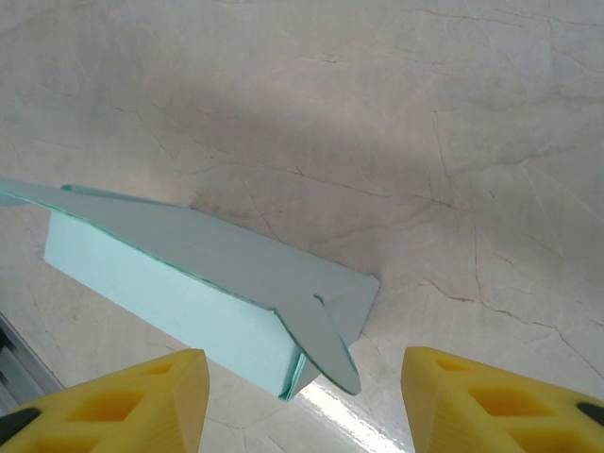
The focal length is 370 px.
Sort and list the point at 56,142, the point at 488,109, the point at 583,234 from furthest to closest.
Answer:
the point at 56,142
the point at 488,109
the point at 583,234

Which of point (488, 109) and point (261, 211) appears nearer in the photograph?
point (488, 109)

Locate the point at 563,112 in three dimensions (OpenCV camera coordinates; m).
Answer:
(0.144, -0.062, 0.198)

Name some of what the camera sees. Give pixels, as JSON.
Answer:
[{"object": "box", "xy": [190, 274]}]

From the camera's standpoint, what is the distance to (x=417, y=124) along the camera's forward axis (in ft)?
0.744

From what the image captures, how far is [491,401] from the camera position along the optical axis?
71 mm

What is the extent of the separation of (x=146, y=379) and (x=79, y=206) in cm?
11.3

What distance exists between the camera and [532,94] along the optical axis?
8.05 inches

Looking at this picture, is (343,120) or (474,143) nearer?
(474,143)

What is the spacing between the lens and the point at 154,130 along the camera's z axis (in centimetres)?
30.7

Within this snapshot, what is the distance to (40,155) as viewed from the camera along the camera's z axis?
1.181 ft

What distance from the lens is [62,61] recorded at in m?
0.362

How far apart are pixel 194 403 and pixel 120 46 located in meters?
0.351

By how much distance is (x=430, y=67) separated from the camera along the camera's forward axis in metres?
0.227

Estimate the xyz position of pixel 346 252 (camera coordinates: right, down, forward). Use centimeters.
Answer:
(3.1, 1.6, 23.5)

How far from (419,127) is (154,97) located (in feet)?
0.718

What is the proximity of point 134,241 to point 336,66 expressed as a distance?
18.5cm

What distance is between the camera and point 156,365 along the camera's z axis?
0.081 m
